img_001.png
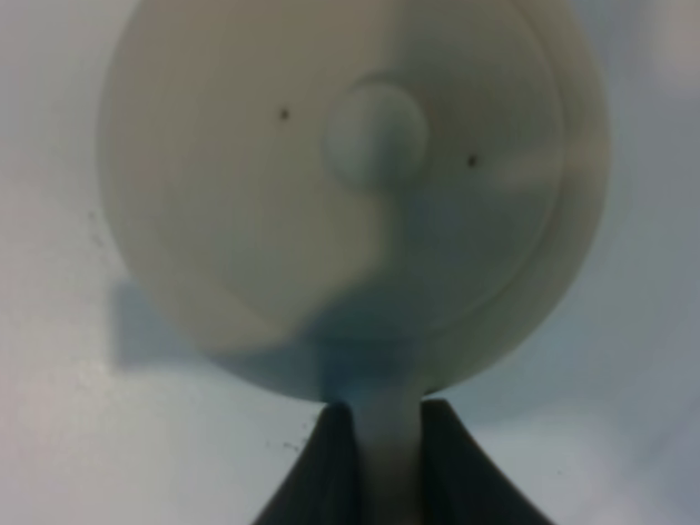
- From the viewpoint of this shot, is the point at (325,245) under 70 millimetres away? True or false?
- False.
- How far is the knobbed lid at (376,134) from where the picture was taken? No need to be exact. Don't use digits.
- One hundred forty-seven millimetres.
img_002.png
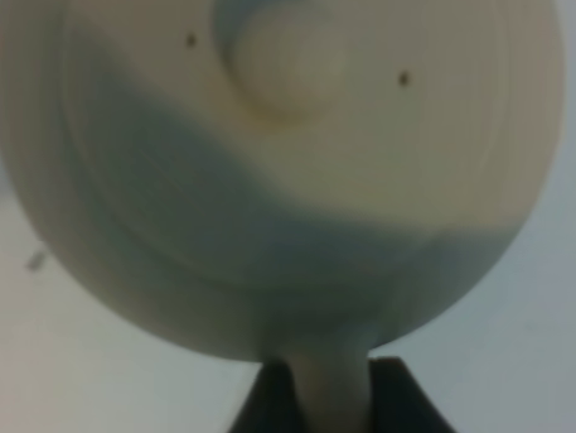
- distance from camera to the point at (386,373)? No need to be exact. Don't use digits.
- One hundred nine millimetres.
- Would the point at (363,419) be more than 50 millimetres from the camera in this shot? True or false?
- True.
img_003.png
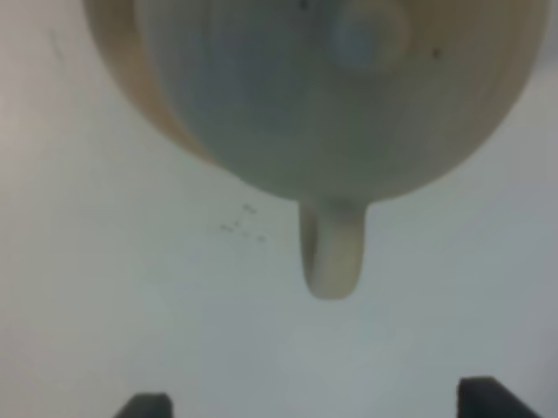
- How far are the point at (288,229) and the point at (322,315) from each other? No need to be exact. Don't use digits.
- Thirty-six millimetres.
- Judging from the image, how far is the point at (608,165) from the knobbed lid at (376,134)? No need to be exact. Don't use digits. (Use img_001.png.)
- Fifty-eight millimetres.
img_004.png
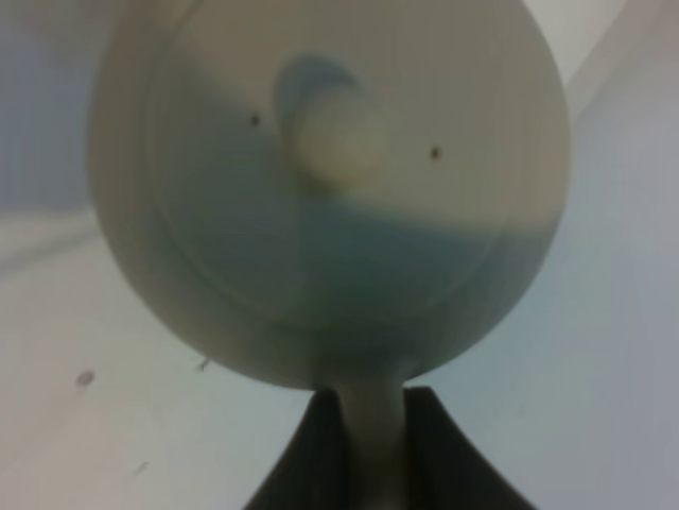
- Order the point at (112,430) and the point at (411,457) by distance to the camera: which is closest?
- The point at (411,457).
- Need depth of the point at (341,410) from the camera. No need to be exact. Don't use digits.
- One hundred six millimetres.
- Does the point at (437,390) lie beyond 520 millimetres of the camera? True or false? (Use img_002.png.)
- False.
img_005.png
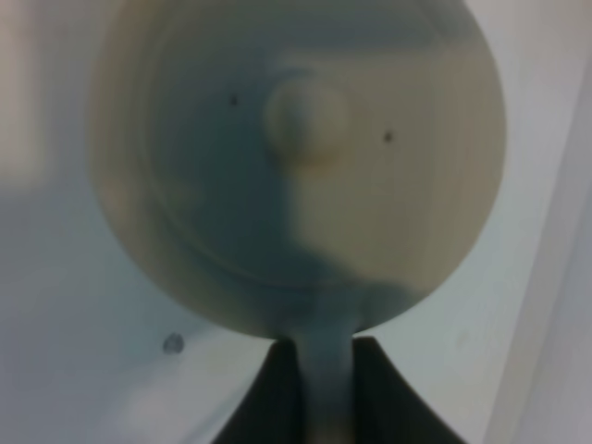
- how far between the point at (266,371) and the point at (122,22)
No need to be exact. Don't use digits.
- Ninety-six millimetres.
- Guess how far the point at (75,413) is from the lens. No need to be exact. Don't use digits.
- One hundred seventy millimetres.
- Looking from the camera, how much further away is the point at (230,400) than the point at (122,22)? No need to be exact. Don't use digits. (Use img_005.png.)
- Sixty-eight millimetres.
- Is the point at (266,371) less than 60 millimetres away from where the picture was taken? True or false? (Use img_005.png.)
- False.
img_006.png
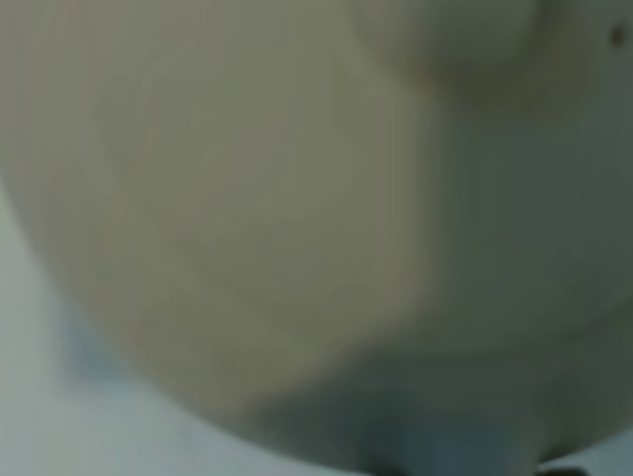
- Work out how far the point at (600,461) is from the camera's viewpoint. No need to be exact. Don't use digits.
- Two hundred nine millimetres.
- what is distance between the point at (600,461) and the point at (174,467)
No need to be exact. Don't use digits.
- Seventy-four millimetres.
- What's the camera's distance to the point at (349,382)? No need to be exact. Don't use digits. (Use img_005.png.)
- One hundred four millimetres.
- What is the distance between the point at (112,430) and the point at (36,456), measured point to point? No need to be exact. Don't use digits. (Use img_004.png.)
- Thirty-three millimetres.
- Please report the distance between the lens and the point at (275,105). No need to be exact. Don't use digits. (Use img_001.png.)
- One hundred forty-five millimetres.
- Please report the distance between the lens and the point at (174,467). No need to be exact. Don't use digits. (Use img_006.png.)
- Two hundred two millimetres.
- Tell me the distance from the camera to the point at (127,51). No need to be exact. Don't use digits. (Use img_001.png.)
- One hundred forty-six millimetres.
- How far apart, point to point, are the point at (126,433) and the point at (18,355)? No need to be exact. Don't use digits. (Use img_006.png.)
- Twenty-two millimetres.
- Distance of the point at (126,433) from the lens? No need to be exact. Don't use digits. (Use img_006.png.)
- Two hundred millimetres.
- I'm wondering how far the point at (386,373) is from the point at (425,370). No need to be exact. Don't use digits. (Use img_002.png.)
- Two hundred twenty-six millimetres.
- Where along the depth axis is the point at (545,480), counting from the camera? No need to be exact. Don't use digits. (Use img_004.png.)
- Four hundred sixty-eight millimetres.
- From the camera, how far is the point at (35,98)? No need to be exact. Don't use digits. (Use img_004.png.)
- One hundred sixty millimetres.
